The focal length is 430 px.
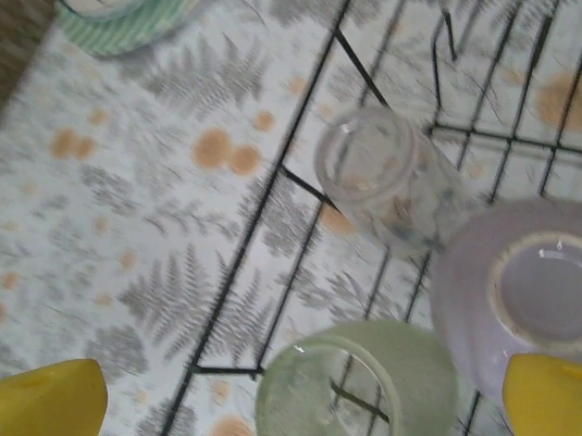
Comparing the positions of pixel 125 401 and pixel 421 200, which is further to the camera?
pixel 125 401

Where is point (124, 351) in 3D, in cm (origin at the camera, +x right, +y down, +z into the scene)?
(-14.5, 11.7, 37.3)

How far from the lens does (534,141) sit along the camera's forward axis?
0.925 ft

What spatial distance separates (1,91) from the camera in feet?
2.05

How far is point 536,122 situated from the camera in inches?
11.26

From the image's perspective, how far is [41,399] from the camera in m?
0.07

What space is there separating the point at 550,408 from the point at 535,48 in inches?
11.89

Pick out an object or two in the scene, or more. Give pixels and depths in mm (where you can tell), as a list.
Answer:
- lilac bowl (552, 293): 175 mm
- clear tumbler (378, 177)
- greenish tumbler (356, 405): 281 mm

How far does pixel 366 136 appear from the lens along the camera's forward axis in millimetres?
224

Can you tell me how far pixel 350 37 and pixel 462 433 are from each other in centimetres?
31.7

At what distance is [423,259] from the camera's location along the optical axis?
0.29 meters

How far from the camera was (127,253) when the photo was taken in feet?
1.33

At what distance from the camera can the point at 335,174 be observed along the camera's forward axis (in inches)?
9.01

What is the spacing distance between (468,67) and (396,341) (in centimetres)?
22.9

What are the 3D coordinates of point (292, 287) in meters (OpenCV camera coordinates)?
(0.001, 0.053, 0.325)

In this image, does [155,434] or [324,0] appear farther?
[324,0]

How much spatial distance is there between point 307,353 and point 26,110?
55.5cm

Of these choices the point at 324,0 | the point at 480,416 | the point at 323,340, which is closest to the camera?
the point at 323,340
